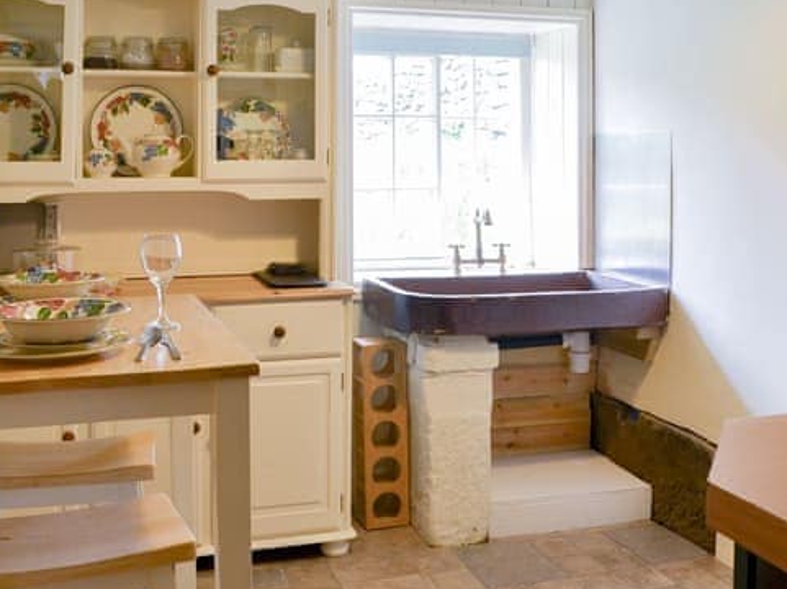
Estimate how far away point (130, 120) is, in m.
3.537
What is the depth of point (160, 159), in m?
3.461
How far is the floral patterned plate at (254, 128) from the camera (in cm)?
354.5
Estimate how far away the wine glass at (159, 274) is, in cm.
206.6
